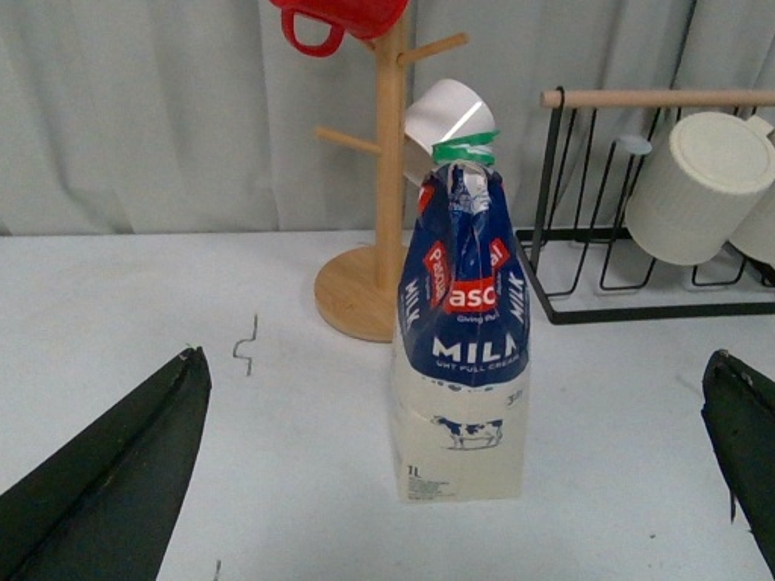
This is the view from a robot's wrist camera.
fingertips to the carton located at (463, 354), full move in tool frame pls 25 mm to the right, 120 mm down, 134 mm forward
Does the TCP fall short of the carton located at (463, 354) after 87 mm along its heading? yep
